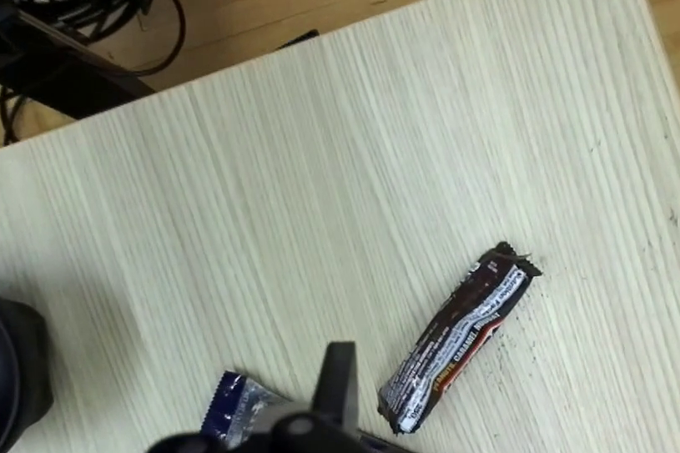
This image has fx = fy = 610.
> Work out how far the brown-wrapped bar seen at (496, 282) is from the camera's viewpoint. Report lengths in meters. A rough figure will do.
I'd estimate 0.35 meters.
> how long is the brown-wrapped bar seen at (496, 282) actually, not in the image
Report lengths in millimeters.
That's around 121 millimeters.
